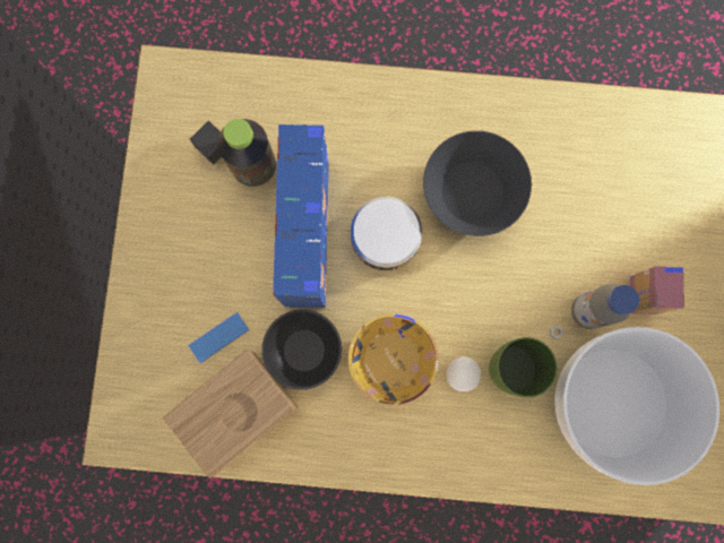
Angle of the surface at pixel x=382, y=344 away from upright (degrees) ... 90
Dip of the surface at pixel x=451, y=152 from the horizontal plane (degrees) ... 59
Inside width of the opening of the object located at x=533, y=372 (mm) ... 61
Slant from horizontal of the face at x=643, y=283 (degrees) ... 90
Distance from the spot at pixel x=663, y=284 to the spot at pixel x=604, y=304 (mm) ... 82
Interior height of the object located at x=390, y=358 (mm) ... 43
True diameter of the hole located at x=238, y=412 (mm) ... 42
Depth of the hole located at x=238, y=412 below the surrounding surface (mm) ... 5
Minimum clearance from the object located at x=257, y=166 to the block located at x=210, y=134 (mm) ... 6
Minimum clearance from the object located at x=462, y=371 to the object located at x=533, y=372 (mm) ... 11
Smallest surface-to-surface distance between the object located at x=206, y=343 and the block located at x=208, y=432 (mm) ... 25
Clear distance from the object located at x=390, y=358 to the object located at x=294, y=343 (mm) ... 9
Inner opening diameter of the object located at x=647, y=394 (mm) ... 158
